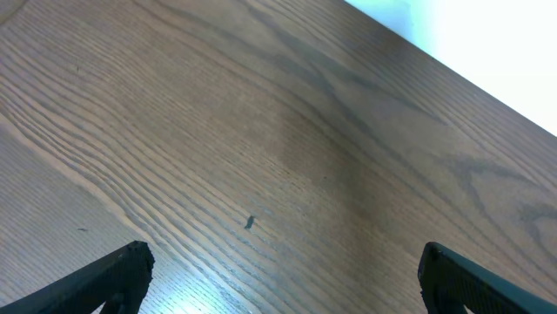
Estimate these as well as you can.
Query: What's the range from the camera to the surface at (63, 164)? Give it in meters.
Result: Around 0.298 metres.
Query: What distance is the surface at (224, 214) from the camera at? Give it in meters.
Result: Around 0.295 metres.
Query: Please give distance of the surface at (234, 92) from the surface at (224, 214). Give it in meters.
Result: Around 0.135 metres.
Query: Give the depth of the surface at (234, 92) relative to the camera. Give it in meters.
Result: Around 0.322 metres.
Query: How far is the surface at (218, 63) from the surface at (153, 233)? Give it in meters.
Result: Around 0.200 metres.
